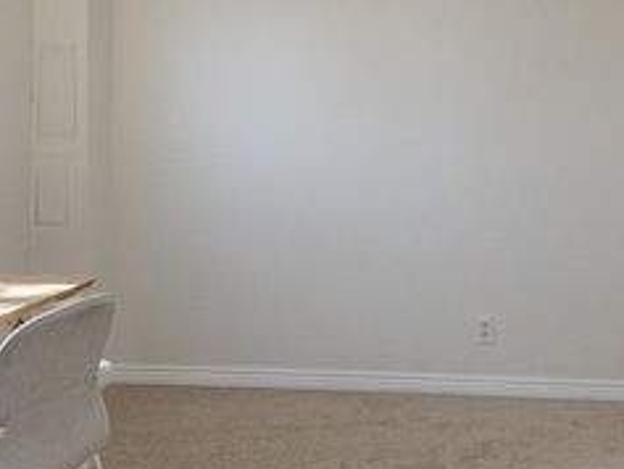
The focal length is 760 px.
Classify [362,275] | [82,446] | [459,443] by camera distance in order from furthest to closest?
[362,275] > [459,443] > [82,446]

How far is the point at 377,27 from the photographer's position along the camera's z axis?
354 cm

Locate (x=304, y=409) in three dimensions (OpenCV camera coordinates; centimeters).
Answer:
(-1, 77, 359)

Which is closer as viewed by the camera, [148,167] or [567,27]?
[567,27]

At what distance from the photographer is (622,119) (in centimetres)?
331

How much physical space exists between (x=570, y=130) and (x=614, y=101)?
0.25 metres

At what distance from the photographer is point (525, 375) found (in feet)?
11.8

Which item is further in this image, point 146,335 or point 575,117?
point 146,335

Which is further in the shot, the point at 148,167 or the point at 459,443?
the point at 148,167

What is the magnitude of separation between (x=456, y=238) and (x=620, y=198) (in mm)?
786

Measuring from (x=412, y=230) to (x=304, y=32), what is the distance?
1.09 metres

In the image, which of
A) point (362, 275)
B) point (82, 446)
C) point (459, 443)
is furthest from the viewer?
point (362, 275)

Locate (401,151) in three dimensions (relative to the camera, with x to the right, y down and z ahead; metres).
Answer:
(0.44, -0.40, 3.60)

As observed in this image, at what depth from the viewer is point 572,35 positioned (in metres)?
3.32

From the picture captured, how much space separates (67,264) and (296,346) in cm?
114

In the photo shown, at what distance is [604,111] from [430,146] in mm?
831

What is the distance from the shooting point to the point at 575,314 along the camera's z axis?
3.49m

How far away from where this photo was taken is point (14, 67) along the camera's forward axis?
3584mm

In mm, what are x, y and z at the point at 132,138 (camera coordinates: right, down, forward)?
(-867, -497, 3916)

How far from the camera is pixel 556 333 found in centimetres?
353

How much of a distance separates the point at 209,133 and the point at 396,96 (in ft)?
3.11

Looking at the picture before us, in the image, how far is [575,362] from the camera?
3.52 m

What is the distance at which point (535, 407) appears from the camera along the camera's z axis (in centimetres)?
348
